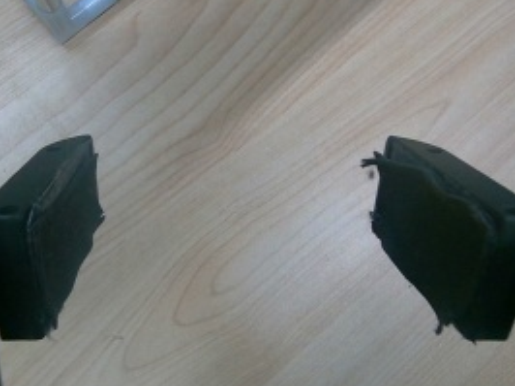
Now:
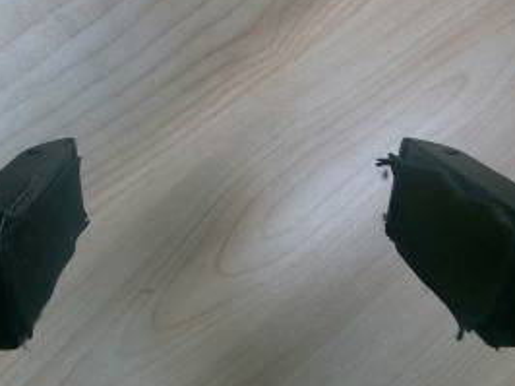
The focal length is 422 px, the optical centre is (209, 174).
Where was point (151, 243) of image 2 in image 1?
[123, 299]
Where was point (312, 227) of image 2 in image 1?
[253, 284]
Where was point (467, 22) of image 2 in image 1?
[379, 113]
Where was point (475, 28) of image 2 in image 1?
[386, 117]
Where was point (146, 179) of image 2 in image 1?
[119, 248]
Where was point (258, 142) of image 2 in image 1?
[208, 216]
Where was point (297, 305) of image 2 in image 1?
[241, 349]
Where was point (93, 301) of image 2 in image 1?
[77, 346]
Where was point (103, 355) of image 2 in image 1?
out of view
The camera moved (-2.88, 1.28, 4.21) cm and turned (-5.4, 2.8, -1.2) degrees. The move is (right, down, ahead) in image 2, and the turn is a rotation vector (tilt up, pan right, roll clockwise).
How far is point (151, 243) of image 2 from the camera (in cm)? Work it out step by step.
Match in image 1: (123, 299)
Lens distortion: small
Corrected for the turn = (123, 299) rotated by (5.4, -2.8, 1.2) degrees = (101, 256)
Shift in x = 101 - 151 = -50 px
Pixels from centre = 101 - 209 = -108 px
Depth = (focal length * move right - pixels from centre * move ahead) / shift = (422 * (-2.88) - (-108) * 4.21) / (-50) = (-1215.36 - (-454.68)) / (-50) = -760.68 / (-50) = 15.2 cm
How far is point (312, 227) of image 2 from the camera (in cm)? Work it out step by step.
Match in image 1: (253, 284)
Lens distortion: small
Corrected for the turn = (253, 284) rotated by (5.4, -2.8, 1.2) degrees = (230, 243)
Shift in x = 230 - 312 = -82 px
Pixels from centre = 230 - 209 = 21 px
Depth = (focal length * move right - pixels from centre * move ahead) / shift = (422 * (-2.88) - 21 * 4.21) / (-82) = (-1215.36 - 88.41) / (-82) = -1303.77 / (-82) = 15.9 cm
